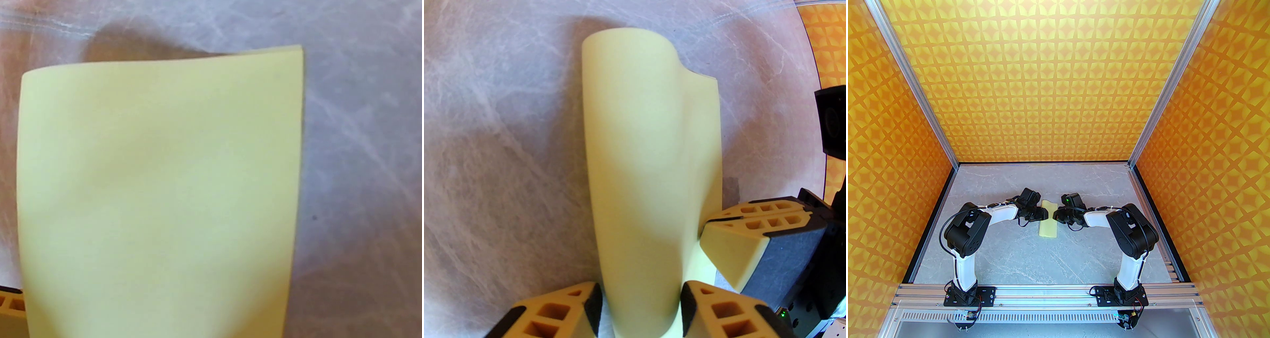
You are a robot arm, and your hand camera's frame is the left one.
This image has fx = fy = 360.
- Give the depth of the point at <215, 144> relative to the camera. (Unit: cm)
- About 8.1 centimetres
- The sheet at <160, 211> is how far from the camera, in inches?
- About 3.5 inches
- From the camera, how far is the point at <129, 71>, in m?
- About 0.093 metres
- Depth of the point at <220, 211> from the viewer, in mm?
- About 80 millimetres
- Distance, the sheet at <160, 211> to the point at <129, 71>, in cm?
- About 3.9 centimetres
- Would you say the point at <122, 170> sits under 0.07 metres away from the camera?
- No
